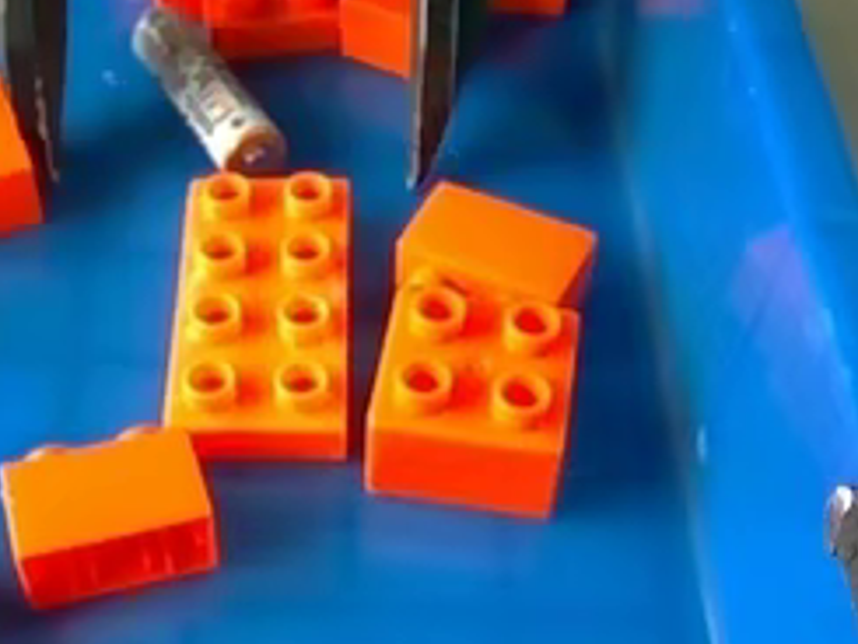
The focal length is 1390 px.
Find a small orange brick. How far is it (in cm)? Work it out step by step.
Position in the image: (471, 386)
Opposite edges: (456, 501), (487, 301)
Size in pixels = sqrt((487 - 456)^2 + (501 - 301)^2) = 202 px
Actual size ≈ 3.3 cm
Distance = focal length * actual size / size in pixels = 1390 * 3.3 / 202 = 22.7 cm
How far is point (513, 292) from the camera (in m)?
0.228
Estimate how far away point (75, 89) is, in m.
0.285
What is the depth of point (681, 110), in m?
0.232
